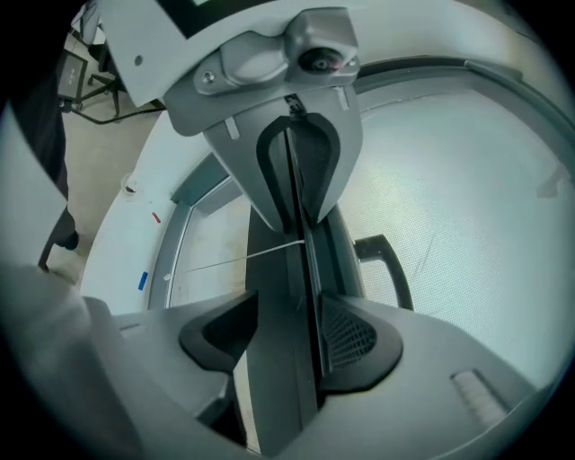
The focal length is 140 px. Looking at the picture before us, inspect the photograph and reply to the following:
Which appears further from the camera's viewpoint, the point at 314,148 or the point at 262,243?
the point at 262,243

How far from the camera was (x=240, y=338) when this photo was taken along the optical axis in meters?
0.06

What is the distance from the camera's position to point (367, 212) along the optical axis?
186 millimetres

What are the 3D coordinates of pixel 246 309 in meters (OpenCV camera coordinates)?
(-0.028, 0.052, 0.075)

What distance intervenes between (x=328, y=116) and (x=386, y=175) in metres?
0.19

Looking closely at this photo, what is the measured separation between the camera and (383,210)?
6.88 inches

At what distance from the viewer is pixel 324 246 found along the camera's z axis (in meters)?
0.11

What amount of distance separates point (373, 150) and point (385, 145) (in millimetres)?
30

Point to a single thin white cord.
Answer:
(233, 260)

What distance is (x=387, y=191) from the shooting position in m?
0.18

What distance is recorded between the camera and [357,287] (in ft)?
0.29

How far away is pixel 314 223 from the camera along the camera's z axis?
116mm

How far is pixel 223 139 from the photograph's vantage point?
0.06 m

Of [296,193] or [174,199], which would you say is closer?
[296,193]

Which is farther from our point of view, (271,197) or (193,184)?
(193,184)

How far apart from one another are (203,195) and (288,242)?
648 millimetres

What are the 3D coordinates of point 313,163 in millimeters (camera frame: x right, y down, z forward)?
(18, -50, 101)

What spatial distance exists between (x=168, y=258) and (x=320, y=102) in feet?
2.39
